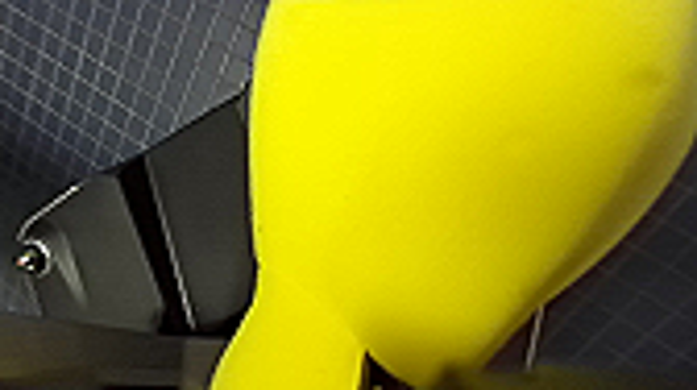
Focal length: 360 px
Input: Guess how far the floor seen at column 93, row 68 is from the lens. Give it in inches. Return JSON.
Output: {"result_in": 30.4}
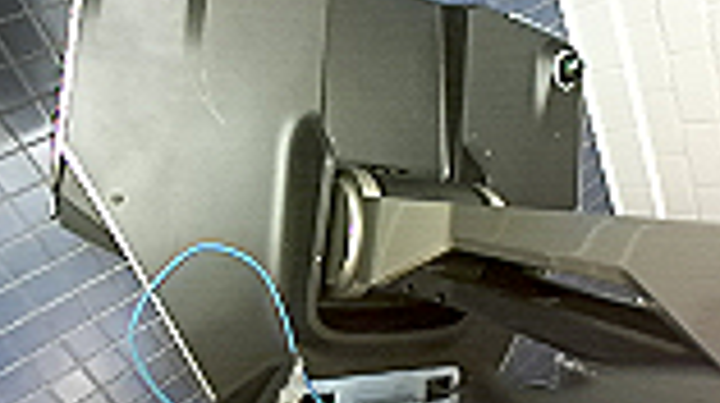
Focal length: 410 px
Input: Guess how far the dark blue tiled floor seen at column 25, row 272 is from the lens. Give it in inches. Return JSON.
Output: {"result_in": 30.1}
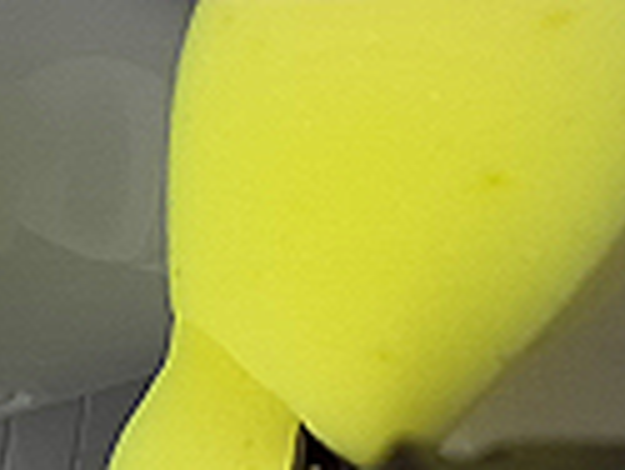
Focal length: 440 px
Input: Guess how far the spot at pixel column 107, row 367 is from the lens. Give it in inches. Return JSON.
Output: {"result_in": 14.0}
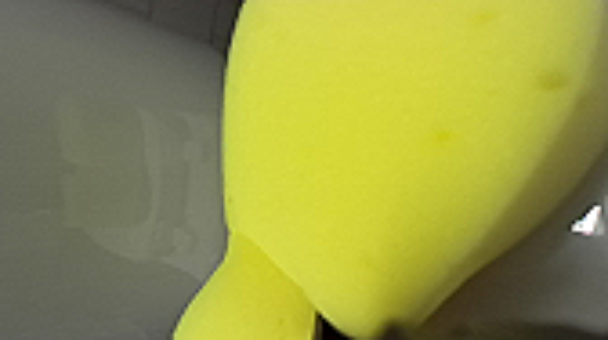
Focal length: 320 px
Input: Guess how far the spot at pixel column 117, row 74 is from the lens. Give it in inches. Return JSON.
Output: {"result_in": 10.3}
